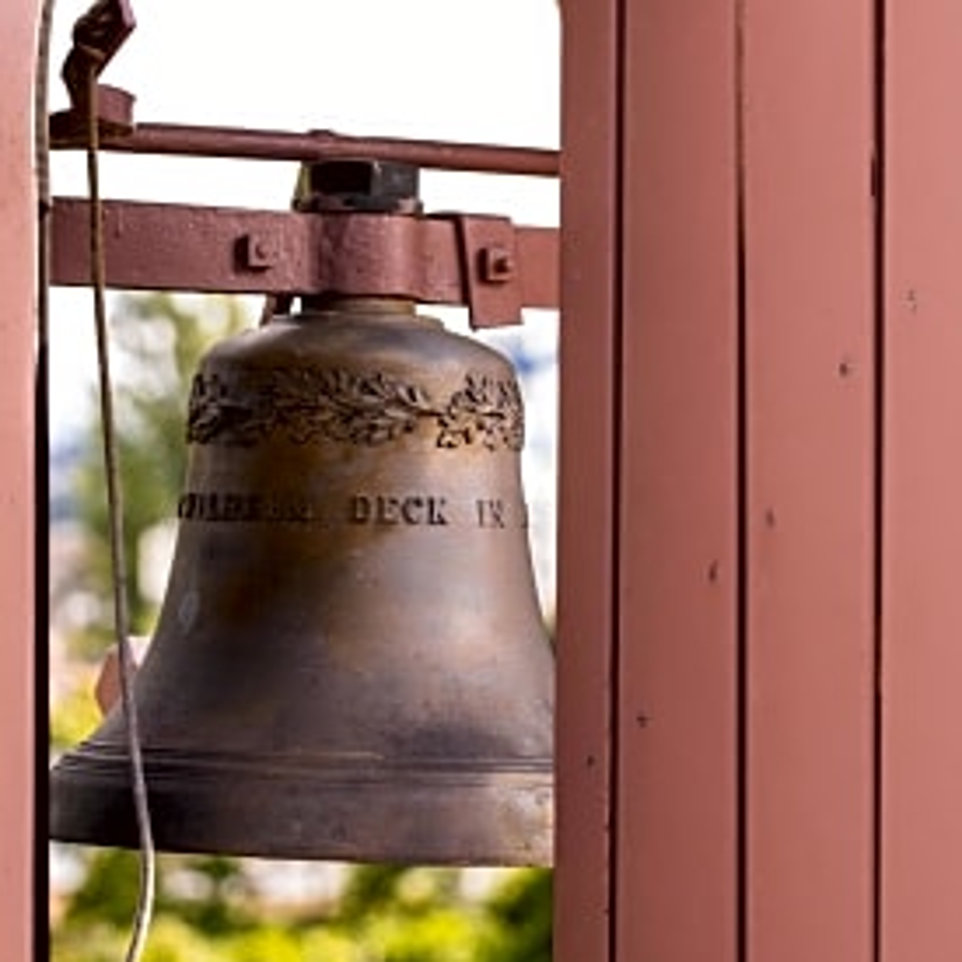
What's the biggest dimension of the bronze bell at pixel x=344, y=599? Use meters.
0.44 metres

